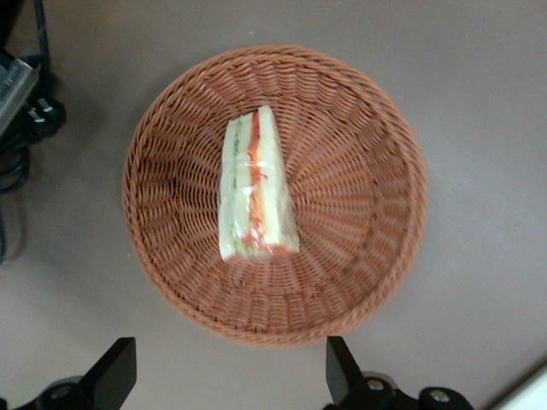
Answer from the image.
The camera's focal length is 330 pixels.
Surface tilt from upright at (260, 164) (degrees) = 45°
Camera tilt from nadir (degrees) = 13°
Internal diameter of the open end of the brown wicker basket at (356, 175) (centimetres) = 27 centimetres
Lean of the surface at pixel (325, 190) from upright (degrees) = 87°
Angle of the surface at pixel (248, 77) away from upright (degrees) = 35°
